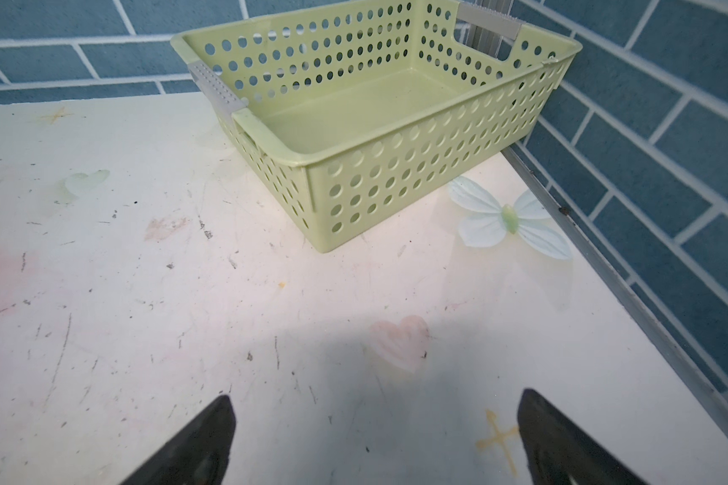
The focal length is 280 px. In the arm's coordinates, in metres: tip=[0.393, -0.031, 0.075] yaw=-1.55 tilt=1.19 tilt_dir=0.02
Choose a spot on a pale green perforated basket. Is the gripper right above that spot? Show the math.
Pale green perforated basket: pixel (360, 108)
Spot straight below the gripper: (366, 439)
Gap right in the image ≈ -0.012 m
Gap up in the image ≈ 0.307 m
Image right, in the arm's axes = (cos(yaw), sin(yaw)) = (cos(-1.55), sin(-1.55)) = (0.021, -1.000)
Image up, in the arm's axes = (-sin(yaw), cos(yaw)) = (1.000, 0.021)
Move = gap right · image right + gap up · image up = -0.012 · (0.021, -1.000) + 0.307 · (1.000, 0.021) = (0.307, 0.018) m
New position = tip + move = (0.393, -0.031) + (0.307, 0.018) = (0.700, -0.013) m
Distance to move = √(0.307² + 0.018²) = 0.308 m
Lined up (within 0.02 m)? 0.308 ≥ 0.02, so no
